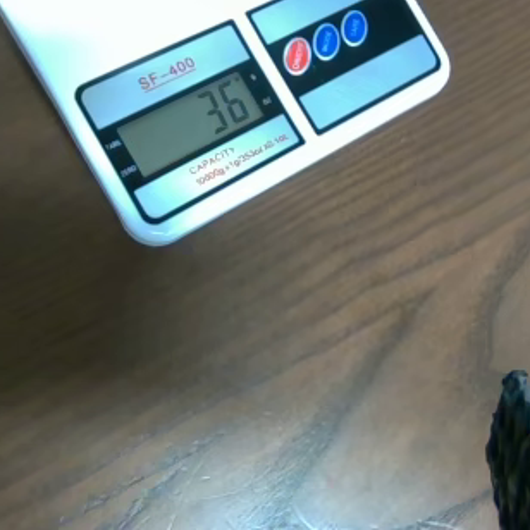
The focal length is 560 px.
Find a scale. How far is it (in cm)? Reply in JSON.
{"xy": [229, 42], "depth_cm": 21.1}
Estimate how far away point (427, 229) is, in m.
0.223
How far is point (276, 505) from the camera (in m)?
0.186
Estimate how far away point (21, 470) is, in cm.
17.7
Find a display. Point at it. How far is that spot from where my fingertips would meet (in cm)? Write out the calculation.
Where the fingertips would meet: at (222, 419), depth ≈ 9.5 cm
Display: at (217, 109), depth ≈ 20.5 cm
Forward = object depth − fingertip depth = 20.5 − 9.5 = 11.0 cm
Right of the fingertips ≈ -0.3 cm
Down from the fingertips ≈ -7.5 cm
Straight-line distance = √(forward² + right² + down²) = √(11.0² + (-0.3)² + (-7.5)²) = 13.3 cm
